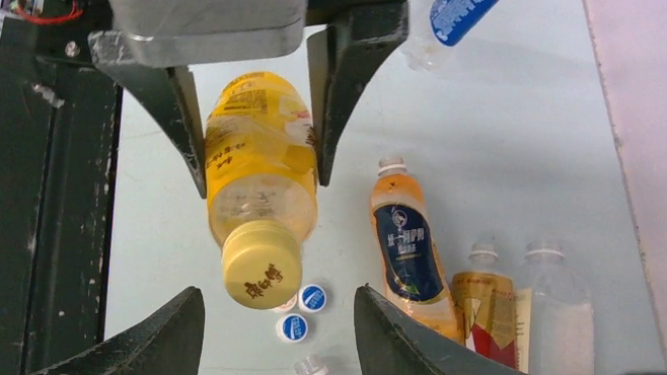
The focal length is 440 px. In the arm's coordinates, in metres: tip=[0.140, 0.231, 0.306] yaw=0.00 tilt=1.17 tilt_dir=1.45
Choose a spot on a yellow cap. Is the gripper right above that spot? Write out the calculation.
Yellow cap: at (262, 256)
Going straight down, the gripper lands at: (268, 300)
Gap right in the picture ≈ -0.004 m
Gap up in the picture ≈ 0.014 m
Picture right, in the arm's axes = (cos(yaw), sin(yaw)) = (cos(0.00), sin(0.00)) = (1.000, 0.000)
Picture up, in the arm's axes = (-sin(yaw), cos(yaw)) = (0.000, 1.000)
Move = gap right · picture right + gap up · picture up = -0.004 · (1.000, 0.000) + 0.014 · (0.000, 1.000) = (-0.004, 0.014) m
New position = tip + move = (0.140, 0.231) + (-0.004, 0.014) = (0.136, 0.245) m
Length of the move = √((-0.004)² + 0.014²) = 0.015 m
Lined up (within 0.02 m)? 0.015 < 0.02, so yes
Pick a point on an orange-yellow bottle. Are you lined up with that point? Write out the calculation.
Orange-yellow bottle: at (417, 293)
Going straight down, the gripper lands at: (268, 300)
Gap right in the picture ≈ 0.211 m
Gap up in the picture ≈ 0.046 m
Picture right, in the arm's axes = (cos(yaw), sin(yaw)) = (cos(0.00), sin(0.00)) = (1.000, 0.000)
Picture up, in the arm's axes = (-sin(yaw), cos(yaw)) = (0.000, 1.000)
Move = gap right · picture right + gap up · picture up = 0.211 · (1.000, 0.000) + 0.046 · (0.000, 1.000) = (0.211, 0.046) m
New position = tip + move = (0.140, 0.231) + (0.211, 0.046) = (0.351, 0.277) m
Length of the move = √(0.211² + 0.046²) = 0.216 m
Lined up (within 0.02 m)? 0.216 ≥ 0.02, so no
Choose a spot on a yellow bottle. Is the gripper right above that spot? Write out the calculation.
Yellow bottle: at (258, 136)
Going straight down, the gripper lands at: (268, 300)
Gap right in the picture ≈ 0.004 m
Gap up in the picture ≈ 0.087 m
Picture right, in the arm's axes = (cos(yaw), sin(yaw)) = (cos(0.00), sin(0.00)) = (1.000, 0.000)
Picture up, in the arm's axes = (-sin(yaw), cos(yaw)) = (0.000, 1.000)
Move = gap right · picture right + gap up · picture up = 0.004 · (1.000, 0.000) + 0.087 · (0.000, 1.000) = (0.004, 0.087) m
New position = tip + move = (0.140, 0.231) + (0.004, 0.087) = (0.144, 0.318) m
Length of the move = √(0.004² + 0.087²) = 0.087 m
Lined up (within 0.02 m)? 0.087 ≥ 0.02, so no
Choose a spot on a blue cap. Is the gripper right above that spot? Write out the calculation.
Blue cap: at (312, 295)
Going straight down, the gripper lands at: (268, 300)
Gap right in the picture ≈ 0.112 m
Gap up in the picture ≈ 0.046 m
Picture right, in the arm's axes = (cos(yaw), sin(yaw)) = (cos(0.00), sin(0.00)) = (1.000, 0.000)
Picture up, in the arm's axes = (-sin(yaw), cos(yaw)) = (0.000, 1.000)
Move = gap right · picture right + gap up · picture up = 0.112 · (1.000, 0.000) + 0.046 · (0.000, 1.000) = (0.112, 0.046) m
New position = tip + move = (0.140, 0.231) + (0.112, 0.046) = (0.252, 0.277) m
Length of the move = √(0.112² + 0.046²) = 0.121 m
Lined up (within 0.02 m)? 0.121 ≥ 0.02, so no
